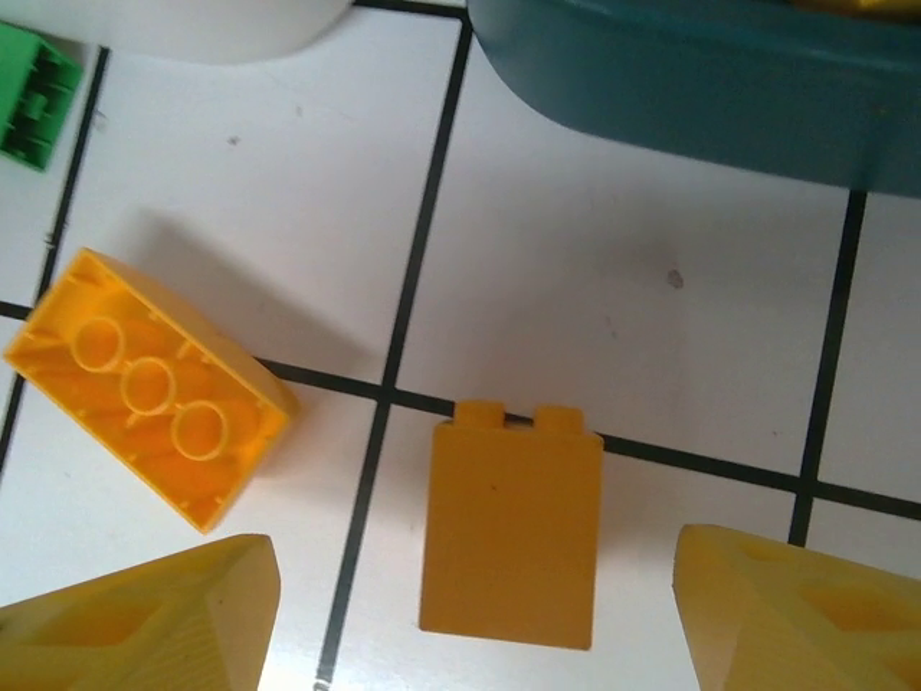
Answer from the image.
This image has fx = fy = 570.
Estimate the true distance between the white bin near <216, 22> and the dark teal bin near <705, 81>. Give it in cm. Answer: 10.6
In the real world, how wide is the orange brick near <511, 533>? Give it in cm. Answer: 3.2
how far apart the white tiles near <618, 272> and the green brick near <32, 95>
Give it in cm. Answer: 15.8
